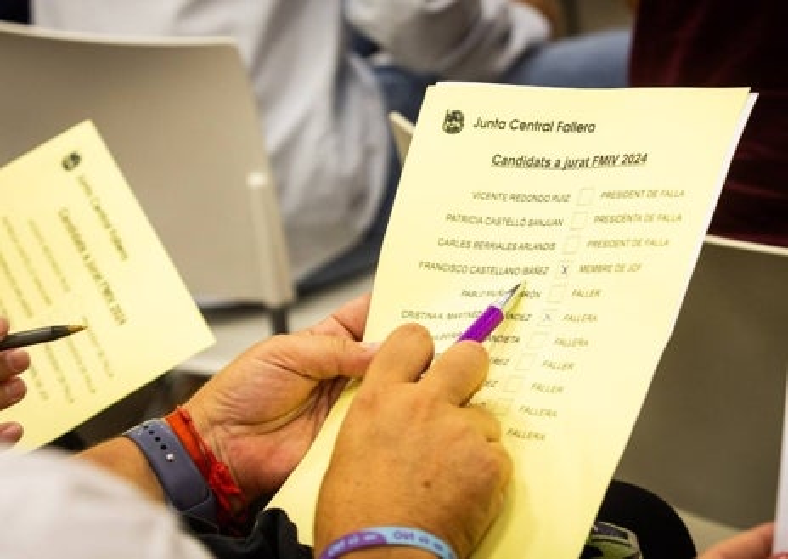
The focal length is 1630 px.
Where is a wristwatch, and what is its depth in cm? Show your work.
Pixel: (175, 471)
Opposite edges: (141, 423), (214, 525)
Size in pixels = √((214 − 141)² + (525 − 423)²) = 125 px
Real size ≈ 6.8 cm
Distance from the camera = focal length × real size / size in pixels = 1630 × 6.8 / 125 = 88.7 cm
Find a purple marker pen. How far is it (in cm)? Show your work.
Pixel: (489, 318)
Opposite edges: (459, 340), (520, 284)
Size in pixels = √((520 − 459)² + (340 − 284)²) = 83 px
Real size ≈ 4.1 cm
Distance from the camera = focal length × real size / size in pixels = 1630 × 4.1 / 83 = 80.5 cm
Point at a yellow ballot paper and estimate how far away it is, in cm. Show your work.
Pixel: (571, 260)
Opposite edges: (476, 556), (602, 90)
Size in pixels = √((602 − 476)² + (556 − 90)²) = 483 px
Real size ≈ 23.5 cm
Distance from the camera = focal length × real size / size in pixels = 1630 × 23.5 / 483 = 79.3 cm
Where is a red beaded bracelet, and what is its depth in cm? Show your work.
Pixel: (211, 469)
Opposite edges: (175, 408), (242, 524)
Size in pixels = √((242 − 175)² + (524 − 408)²) = 134 px
Real size ≈ 7.3 cm
Distance from the camera = focal length × real size / size in pixels = 1630 × 7.3 / 134 = 88.8 cm
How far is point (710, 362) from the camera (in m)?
0.91
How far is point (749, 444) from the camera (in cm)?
93.3
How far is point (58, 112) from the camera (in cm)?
118.3
